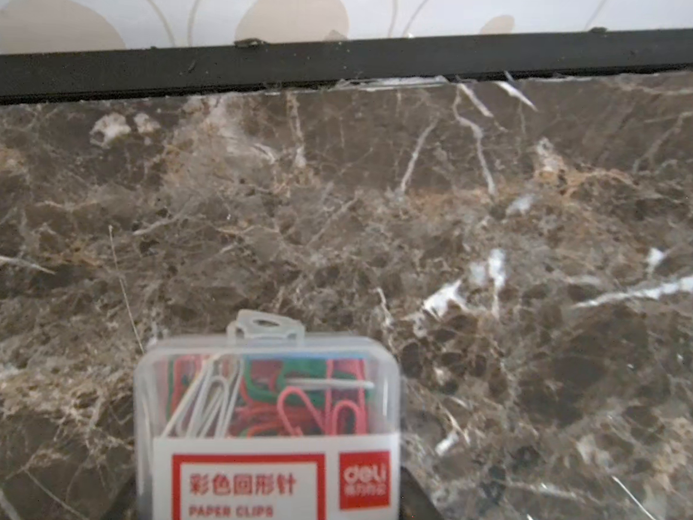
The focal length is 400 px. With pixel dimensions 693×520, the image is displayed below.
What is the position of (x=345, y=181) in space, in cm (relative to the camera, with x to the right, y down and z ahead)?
(-0.2, -3.2, 18.0)

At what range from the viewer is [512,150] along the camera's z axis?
204mm

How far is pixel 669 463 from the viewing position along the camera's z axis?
201mm

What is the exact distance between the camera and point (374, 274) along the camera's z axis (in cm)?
17.8

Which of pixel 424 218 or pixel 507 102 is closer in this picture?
pixel 424 218

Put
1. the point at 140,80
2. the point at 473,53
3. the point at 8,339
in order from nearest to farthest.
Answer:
the point at 8,339 < the point at 140,80 < the point at 473,53

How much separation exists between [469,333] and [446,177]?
0.065 m

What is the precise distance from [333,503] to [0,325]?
14.3 cm

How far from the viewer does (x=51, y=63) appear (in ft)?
0.552

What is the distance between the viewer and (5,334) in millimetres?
133

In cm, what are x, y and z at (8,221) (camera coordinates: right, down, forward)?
(-13.5, -1.4, 13.9)

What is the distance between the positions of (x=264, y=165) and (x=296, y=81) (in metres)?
0.054

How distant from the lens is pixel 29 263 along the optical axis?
13.9cm

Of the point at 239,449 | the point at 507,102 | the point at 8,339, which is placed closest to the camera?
the point at 239,449

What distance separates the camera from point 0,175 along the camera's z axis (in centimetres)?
14.0

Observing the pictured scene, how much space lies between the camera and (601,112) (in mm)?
220

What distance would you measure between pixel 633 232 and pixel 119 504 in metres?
0.231

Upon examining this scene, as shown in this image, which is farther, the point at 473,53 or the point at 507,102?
the point at 473,53

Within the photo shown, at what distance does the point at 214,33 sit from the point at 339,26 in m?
0.062

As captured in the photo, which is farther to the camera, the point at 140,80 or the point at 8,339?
the point at 140,80

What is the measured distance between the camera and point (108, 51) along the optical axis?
0.177m

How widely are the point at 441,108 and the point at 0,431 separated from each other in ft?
0.730

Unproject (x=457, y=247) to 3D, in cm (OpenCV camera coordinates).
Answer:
(4.6, -0.5, 19.0)
